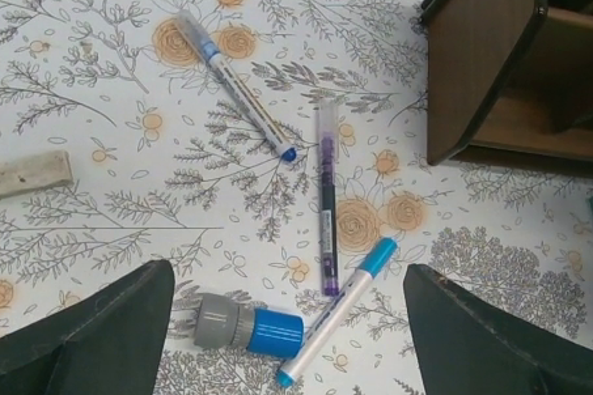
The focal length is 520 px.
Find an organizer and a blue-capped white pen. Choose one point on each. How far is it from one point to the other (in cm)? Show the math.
Organizer: at (574, 24), depth ≈ 28.4 cm
Blue-capped white pen: at (382, 253), depth ≈ 35.4 cm
Difference across the image ≈ 16.3 cm
Depth difference = 35.4 − 28.4 = 7.0 cm
Total distance = √(difference across the image² + depth difference²) = √(16.3² + 7.0²) = 17.7 cm
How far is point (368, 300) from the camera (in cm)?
35.4
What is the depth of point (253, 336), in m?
0.306
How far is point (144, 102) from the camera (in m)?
0.355
